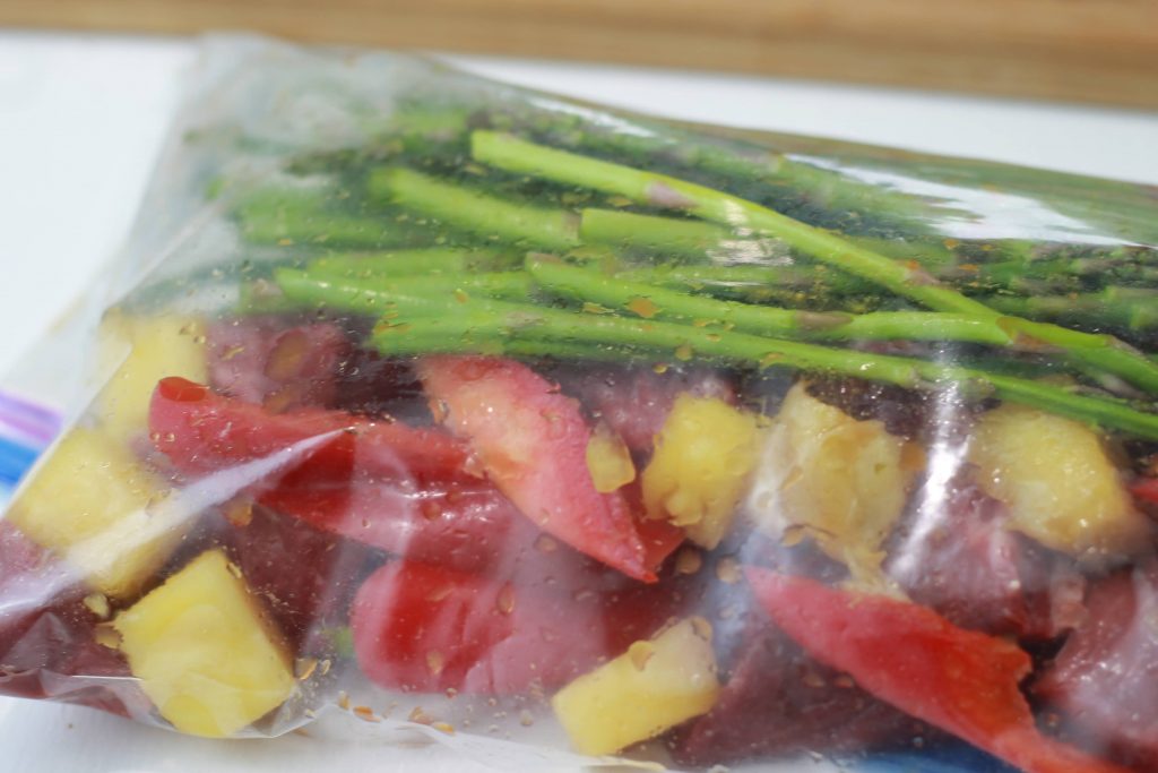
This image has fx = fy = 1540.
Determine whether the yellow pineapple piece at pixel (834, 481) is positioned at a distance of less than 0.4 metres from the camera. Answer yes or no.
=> yes
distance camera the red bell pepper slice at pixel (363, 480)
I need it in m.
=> 0.319 metres
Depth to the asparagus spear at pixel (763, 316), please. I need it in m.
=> 0.321 metres
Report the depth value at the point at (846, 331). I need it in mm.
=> 316 millimetres
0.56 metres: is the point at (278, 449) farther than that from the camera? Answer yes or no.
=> no
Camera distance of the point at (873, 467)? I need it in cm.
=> 30.7 centimetres
